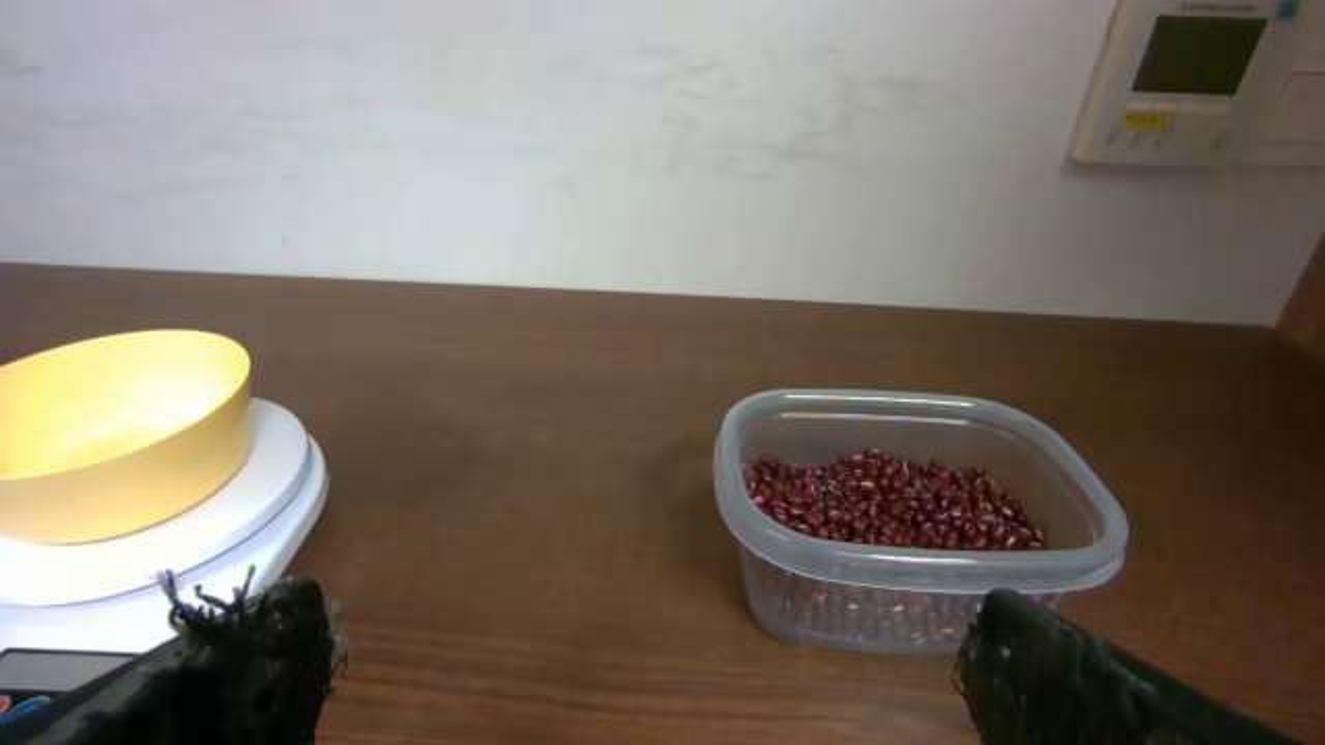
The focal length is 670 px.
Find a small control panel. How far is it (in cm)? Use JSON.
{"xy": [1197, 77], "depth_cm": 51.3}
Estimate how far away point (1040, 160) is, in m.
0.559
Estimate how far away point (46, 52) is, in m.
0.544
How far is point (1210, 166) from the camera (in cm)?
55.5
